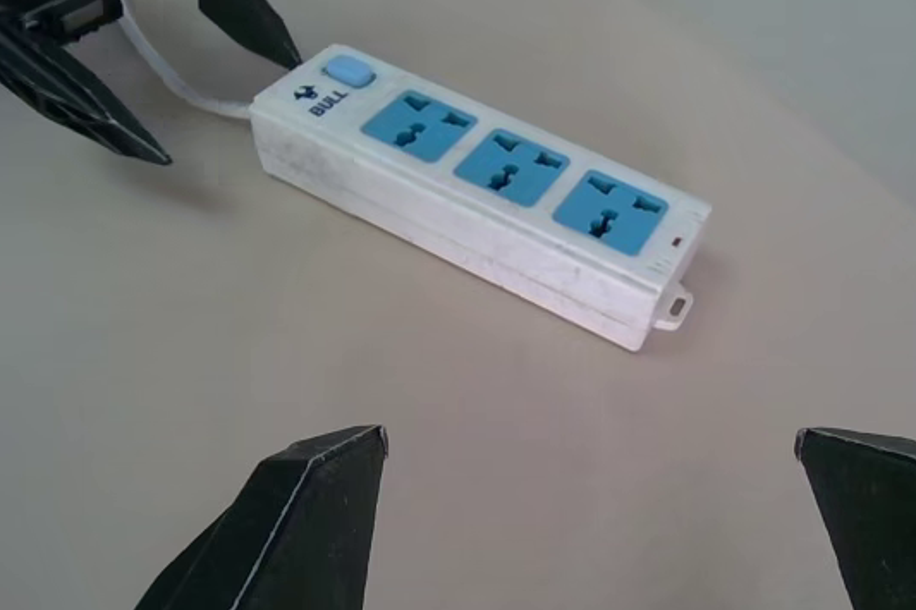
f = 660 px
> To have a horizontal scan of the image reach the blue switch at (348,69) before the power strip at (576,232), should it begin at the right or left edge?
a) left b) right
a) left
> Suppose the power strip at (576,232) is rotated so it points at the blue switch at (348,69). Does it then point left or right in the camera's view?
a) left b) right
a) left
